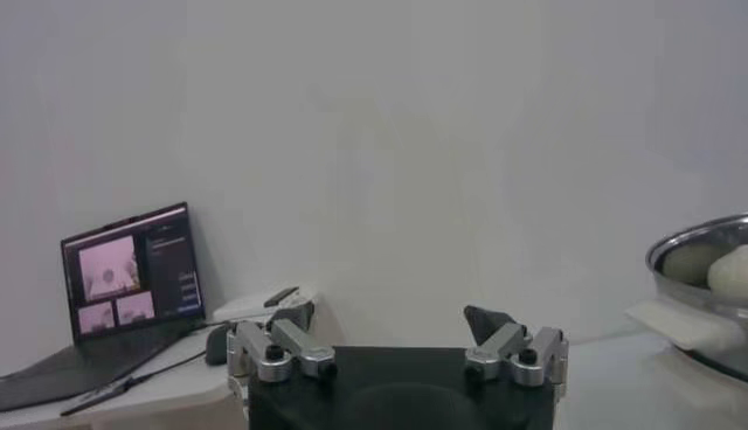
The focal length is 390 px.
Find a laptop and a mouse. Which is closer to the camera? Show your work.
Laptop: at (136, 307), depth ≈ 84.8 cm
Mouse: at (216, 338), depth ≈ 55.3 cm
Depths: 55.3 < 84.8
Closer to the camera: mouse
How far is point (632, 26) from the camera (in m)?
0.622
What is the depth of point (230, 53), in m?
0.782
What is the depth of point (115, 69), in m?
0.844
